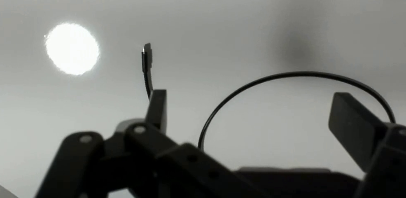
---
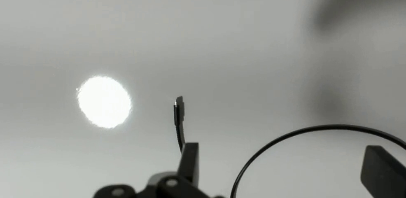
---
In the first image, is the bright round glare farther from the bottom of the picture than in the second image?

Yes

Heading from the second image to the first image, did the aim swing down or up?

Down

